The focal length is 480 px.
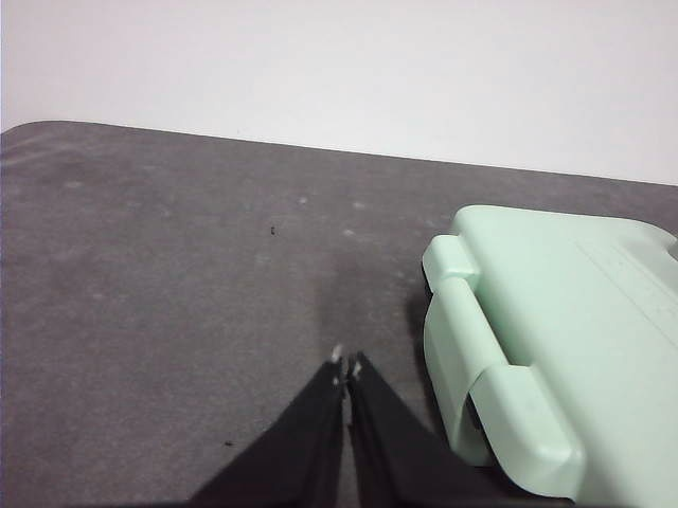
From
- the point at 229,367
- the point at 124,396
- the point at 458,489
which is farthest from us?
the point at 229,367

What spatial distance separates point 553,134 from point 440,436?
0.595 m

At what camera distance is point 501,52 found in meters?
0.663

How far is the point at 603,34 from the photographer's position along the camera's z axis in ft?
2.159

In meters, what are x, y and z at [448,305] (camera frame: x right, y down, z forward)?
(0.057, 0.028, 0.269)

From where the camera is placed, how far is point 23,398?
0.261 m

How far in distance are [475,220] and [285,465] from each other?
0.281 metres

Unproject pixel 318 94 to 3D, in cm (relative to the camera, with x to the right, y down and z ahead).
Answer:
(-4.0, -22.5, 67.7)

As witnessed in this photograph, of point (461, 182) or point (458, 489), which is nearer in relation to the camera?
point (458, 489)

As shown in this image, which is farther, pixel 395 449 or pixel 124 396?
pixel 124 396

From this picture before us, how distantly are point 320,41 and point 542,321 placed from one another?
1.741ft

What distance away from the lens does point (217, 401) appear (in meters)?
0.276

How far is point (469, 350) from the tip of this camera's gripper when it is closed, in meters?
0.127

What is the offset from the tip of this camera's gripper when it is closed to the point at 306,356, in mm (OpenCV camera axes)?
(-28, 38, 196)

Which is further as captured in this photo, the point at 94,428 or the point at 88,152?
the point at 88,152

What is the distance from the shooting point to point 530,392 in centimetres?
20.1

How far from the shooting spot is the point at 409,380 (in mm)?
311

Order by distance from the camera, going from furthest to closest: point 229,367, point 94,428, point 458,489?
point 229,367 → point 94,428 → point 458,489

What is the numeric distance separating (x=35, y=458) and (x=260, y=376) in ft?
0.391

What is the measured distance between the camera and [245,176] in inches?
22.76

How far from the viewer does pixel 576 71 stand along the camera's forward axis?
2.240ft

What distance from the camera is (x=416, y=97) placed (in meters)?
0.687

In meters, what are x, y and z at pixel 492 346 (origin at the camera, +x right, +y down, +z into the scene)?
(0.070, 0.045, 0.233)

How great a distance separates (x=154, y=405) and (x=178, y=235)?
7.84 inches

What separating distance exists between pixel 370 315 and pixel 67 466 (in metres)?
0.211

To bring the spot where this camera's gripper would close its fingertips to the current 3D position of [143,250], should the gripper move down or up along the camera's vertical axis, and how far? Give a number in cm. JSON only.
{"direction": "up", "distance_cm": 3.3}

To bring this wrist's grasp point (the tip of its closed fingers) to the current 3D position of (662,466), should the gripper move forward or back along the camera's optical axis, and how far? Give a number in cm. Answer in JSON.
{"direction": "forward", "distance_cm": 4.1}
